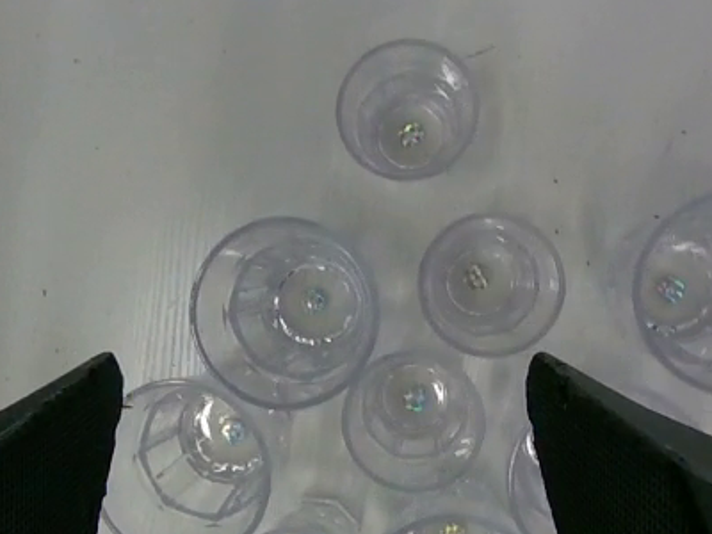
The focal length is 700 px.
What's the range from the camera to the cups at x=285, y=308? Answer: 387mm
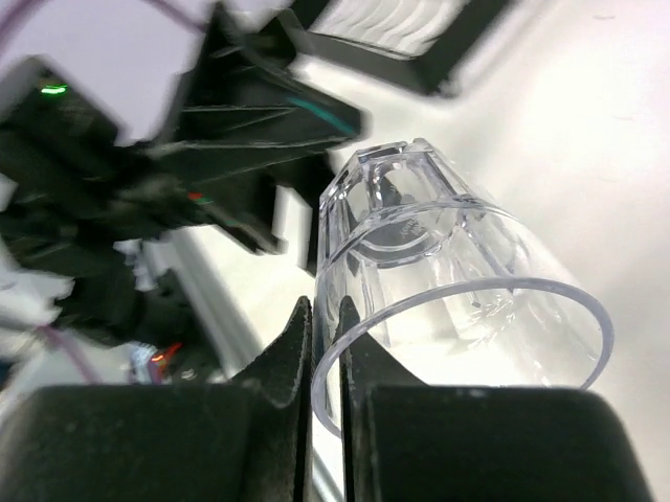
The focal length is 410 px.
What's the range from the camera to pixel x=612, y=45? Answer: 322mm
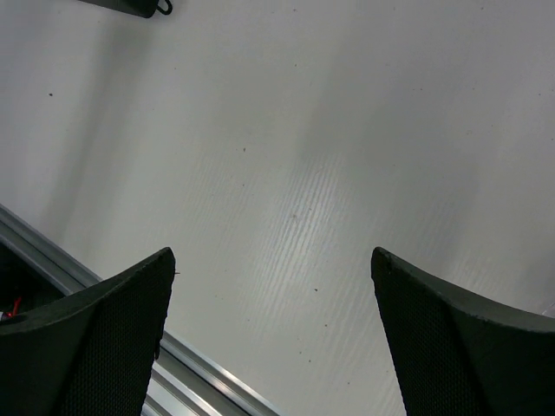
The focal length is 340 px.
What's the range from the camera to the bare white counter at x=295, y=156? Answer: 307mm
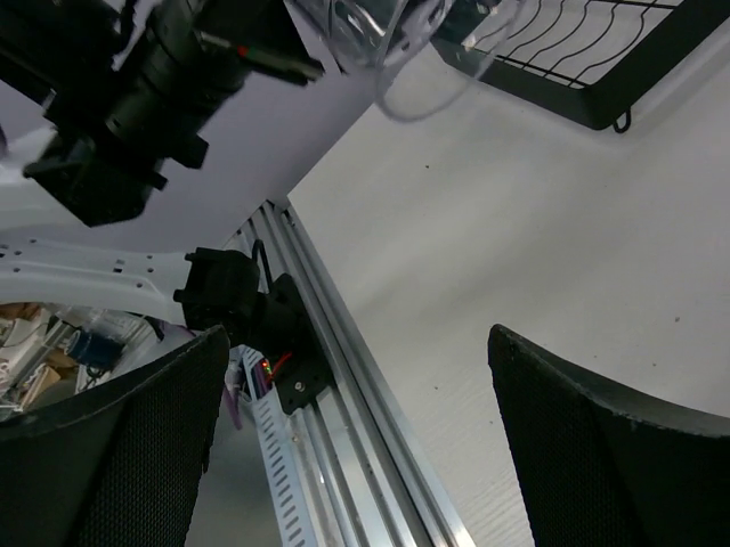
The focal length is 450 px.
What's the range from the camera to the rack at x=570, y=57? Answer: 470mm
